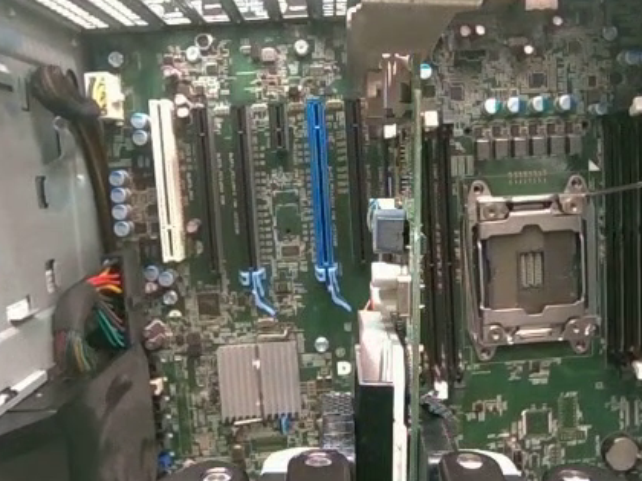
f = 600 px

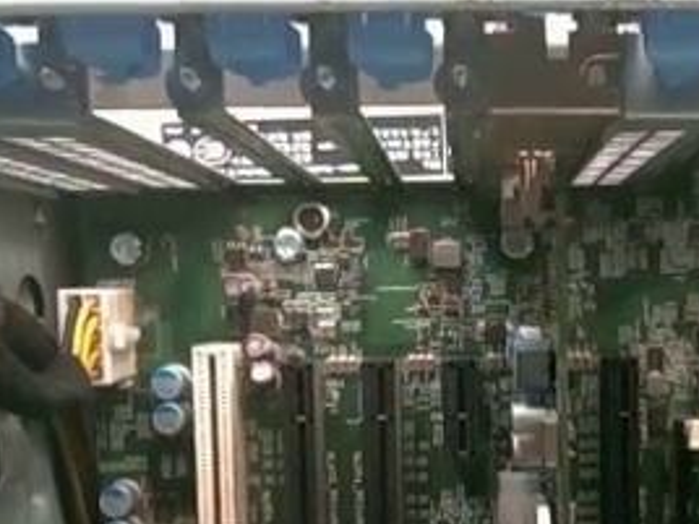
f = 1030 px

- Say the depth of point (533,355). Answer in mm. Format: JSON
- {"answer_mm": 198}
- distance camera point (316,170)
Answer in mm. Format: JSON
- {"answer_mm": 271}
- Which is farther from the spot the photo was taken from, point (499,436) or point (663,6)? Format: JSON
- {"answer": "point (499,436)"}
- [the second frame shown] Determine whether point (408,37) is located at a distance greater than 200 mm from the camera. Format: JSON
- {"answer": false}
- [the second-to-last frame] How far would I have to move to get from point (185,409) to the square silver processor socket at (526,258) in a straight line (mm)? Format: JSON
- {"answer_mm": 211}
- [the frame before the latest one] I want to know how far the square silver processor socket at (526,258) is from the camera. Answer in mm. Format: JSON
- {"answer_mm": 333}
